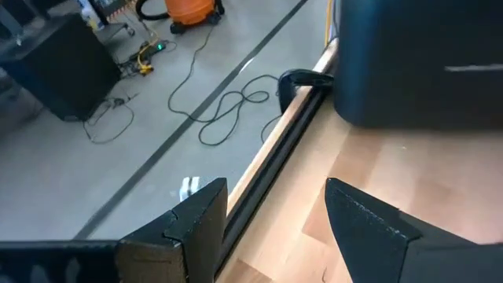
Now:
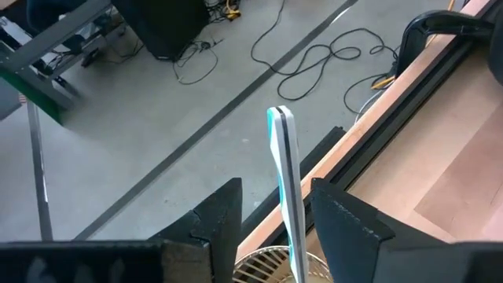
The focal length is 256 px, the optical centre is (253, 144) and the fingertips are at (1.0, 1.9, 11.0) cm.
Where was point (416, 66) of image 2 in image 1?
[289, 112]
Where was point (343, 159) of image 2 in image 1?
[243, 195]
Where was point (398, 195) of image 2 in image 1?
[288, 221]
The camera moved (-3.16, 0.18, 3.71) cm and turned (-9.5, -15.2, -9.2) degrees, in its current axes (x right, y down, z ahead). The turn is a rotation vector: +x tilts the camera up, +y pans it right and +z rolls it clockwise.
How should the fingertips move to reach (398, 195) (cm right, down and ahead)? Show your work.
Same point in image 1: (288, 221)
Lens distortion: small
Without the rotation = (288, 221) rotated by (9.5, 15.2, 9.2) degrees = (348, 190)
Shift in x = 348 - 398 = -50 px
Pixels from centre = 348 - 253 = 95 px
Depth = (focal length × move right - pixels from centre × move ahead) / shift = (256 × (-3.16) - 95 × 3.71) / (-50) = (-808.96 - 352.45) / (-50) = -1161.41 / (-50) = 23.2 cm
Right of the camera = (x - centre x) × depth / focal length = (398 - 253) × 23.2 / 256 = 13.1 cm
Down from the camera = (y - centre y) × depth / focal length = (195 - 144) × 23.2 / 256 = 4.6 cm
From the fingertips = (right, down, depth) - fingertips = (13.1, 4.6, 23.2) - (1.0, 1.9, 11.0) = (12.1, 2.7, 12.2) cm
Would the fingertips close on that exact spot? no
